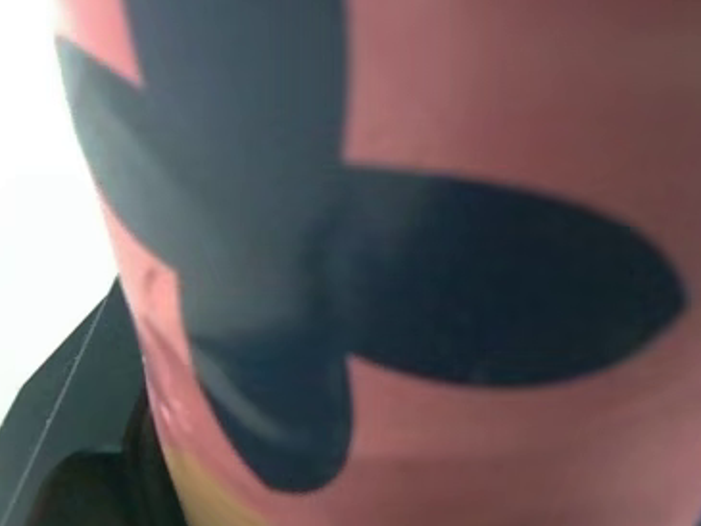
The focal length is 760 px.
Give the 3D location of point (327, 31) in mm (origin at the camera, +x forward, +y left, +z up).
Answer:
(41, 1, 13)

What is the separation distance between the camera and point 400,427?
55 millimetres

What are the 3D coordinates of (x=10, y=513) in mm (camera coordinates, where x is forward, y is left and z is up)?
(59, 25, -19)

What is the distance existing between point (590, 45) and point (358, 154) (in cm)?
1.4

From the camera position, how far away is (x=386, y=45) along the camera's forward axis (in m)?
0.040

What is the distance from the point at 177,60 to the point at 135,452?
33 millimetres

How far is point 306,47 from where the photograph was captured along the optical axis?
0.137 feet

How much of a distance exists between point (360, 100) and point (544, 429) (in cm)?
2.7

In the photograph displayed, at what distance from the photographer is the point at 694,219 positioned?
0.143 feet

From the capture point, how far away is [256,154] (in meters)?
0.047

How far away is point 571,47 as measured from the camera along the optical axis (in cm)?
3.8

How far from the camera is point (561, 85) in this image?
0.039m

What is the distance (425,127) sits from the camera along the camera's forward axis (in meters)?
0.042

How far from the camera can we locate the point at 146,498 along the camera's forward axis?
65 millimetres

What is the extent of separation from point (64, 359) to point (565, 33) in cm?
5.0

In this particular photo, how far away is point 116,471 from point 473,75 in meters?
0.043

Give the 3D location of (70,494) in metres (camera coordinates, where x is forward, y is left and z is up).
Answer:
(0.061, 0.022, -0.018)
